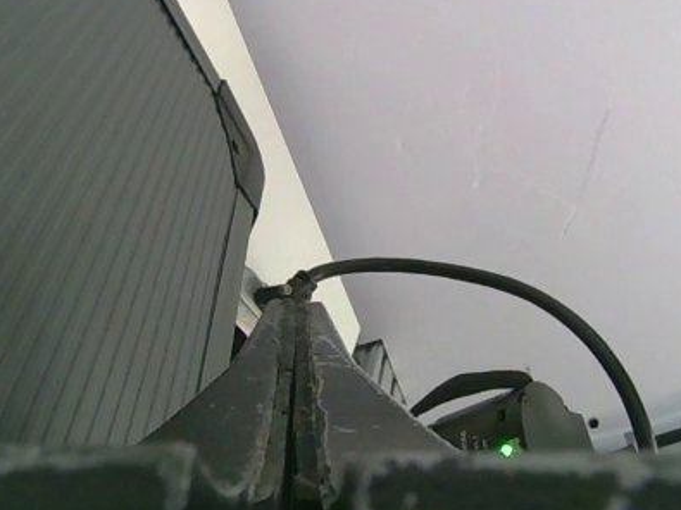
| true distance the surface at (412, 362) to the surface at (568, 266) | 20.3 centimeters. |
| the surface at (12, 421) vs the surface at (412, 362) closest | The surface at (12, 421). |
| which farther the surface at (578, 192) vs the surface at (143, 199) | The surface at (578, 192). |
